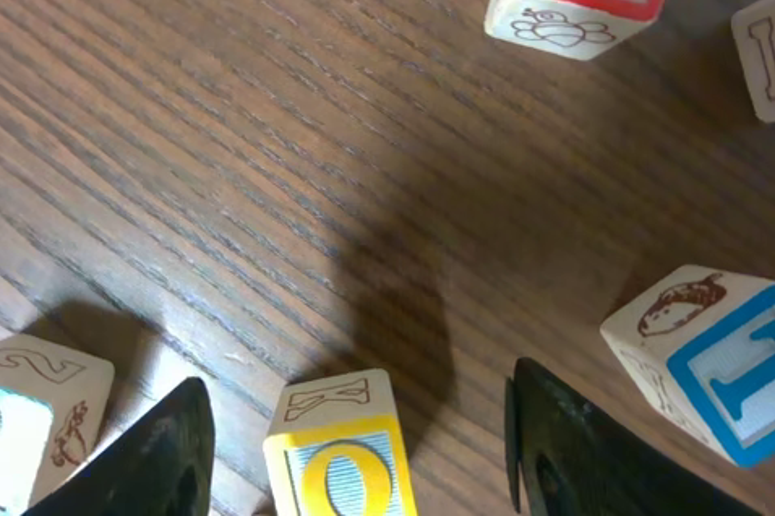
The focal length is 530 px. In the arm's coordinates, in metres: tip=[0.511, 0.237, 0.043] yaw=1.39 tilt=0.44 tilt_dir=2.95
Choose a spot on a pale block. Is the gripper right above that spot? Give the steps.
Pale block: pixel (719, 348)
Spot straight below the gripper: (344, 353)
Offset right in the picture ≈ 0.080 m
Offset up in the picture ≈ 0.009 m
Picture right, in the arm's axes = (cos(yaw), sin(yaw)) = (cos(1.39), sin(1.39)) = (0.180, 0.984)
Picture up, in the arm's axes = (-sin(yaw), cos(yaw)) = (-0.984, 0.180)
Move = offset right * picture right + offset up * picture up = 0.080 * (0.180, 0.984) + 0.009 * (-0.984, 0.180) = (0.006, 0.080) m
Target = tip + move = (0.511, 0.237) + (0.006, 0.080) = (0.517, 0.317) m
Distance to move = sqrt(0.006^2 + 0.080^2) = 0.080 m
Lined up (within 0.02 m)? 0.080 >= 0.02, so no
